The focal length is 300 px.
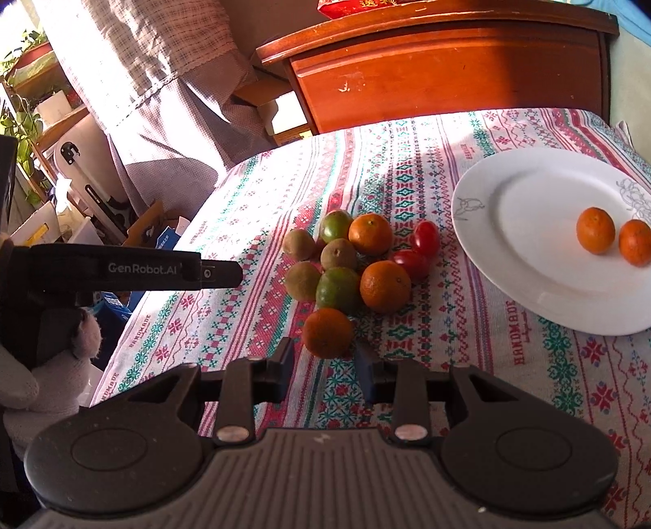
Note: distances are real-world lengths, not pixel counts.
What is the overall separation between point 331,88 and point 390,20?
0.131 m

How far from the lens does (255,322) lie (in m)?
0.222

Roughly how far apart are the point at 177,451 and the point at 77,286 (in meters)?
0.088

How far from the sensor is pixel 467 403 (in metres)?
0.063

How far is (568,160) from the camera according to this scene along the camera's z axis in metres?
0.201

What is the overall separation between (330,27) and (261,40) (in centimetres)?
53.2

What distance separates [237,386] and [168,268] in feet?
0.258

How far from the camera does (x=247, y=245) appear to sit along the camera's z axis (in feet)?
0.932

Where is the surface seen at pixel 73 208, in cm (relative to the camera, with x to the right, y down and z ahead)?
(-55.5, -14.4, 49.8)

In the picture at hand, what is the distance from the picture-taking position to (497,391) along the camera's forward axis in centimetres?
6.8

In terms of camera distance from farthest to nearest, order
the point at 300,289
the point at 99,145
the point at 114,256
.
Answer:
the point at 99,145 → the point at 300,289 → the point at 114,256

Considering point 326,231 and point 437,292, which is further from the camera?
point 326,231

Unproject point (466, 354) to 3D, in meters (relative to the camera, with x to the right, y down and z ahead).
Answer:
(0.080, 0.045, 0.149)

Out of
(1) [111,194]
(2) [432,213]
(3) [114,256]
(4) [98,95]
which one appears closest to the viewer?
(3) [114,256]

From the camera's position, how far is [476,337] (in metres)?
0.153

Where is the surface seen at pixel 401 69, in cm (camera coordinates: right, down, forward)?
(10.1, -25.6, 30.8)

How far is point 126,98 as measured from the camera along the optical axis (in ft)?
1.411

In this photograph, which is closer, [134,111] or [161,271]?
[161,271]

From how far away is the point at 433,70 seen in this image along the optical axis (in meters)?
0.295

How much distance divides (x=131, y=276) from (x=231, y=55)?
0.631 metres

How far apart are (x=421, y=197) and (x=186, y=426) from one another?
0.250m

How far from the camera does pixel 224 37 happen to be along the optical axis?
0.483m

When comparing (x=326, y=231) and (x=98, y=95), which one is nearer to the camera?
(x=326, y=231)
